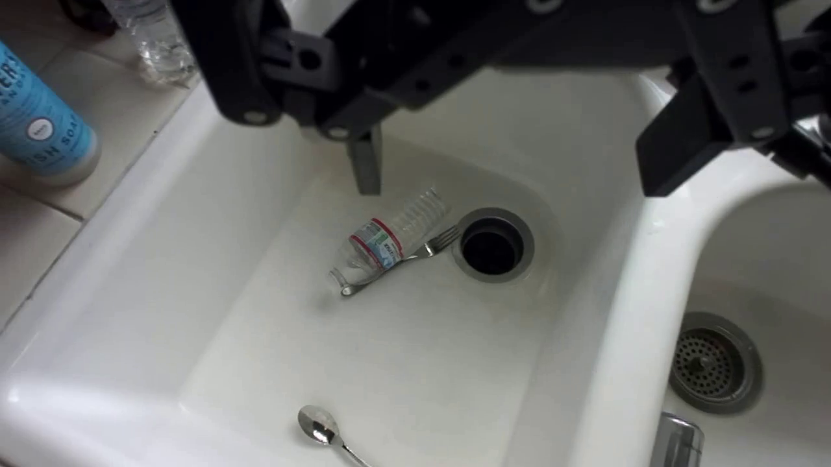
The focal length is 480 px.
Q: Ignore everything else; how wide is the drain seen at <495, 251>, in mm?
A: I'd say 67 millimetres.
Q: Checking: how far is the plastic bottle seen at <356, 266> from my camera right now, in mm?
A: Its depth is about 409 millimetres.
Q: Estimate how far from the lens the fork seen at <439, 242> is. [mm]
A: It's roughly 428 millimetres from the lens.
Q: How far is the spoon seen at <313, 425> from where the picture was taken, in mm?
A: I'd estimate 366 millimetres.
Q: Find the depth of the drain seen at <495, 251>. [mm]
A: It's roughly 428 millimetres from the lens.
